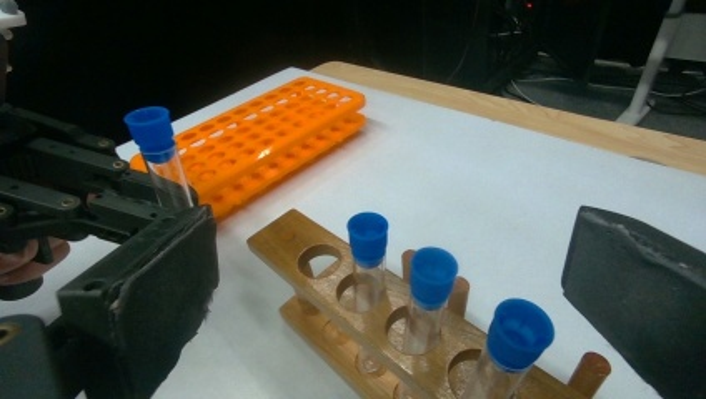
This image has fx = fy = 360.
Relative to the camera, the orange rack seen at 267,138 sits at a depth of 0.373 m.
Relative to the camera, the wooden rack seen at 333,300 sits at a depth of 0.166 m.
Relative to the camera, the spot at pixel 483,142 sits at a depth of 0.397 m.
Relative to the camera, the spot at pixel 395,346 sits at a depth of 0.150 m.
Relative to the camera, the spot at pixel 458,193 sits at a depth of 0.338 m.
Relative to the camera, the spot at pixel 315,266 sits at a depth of 0.294 m.
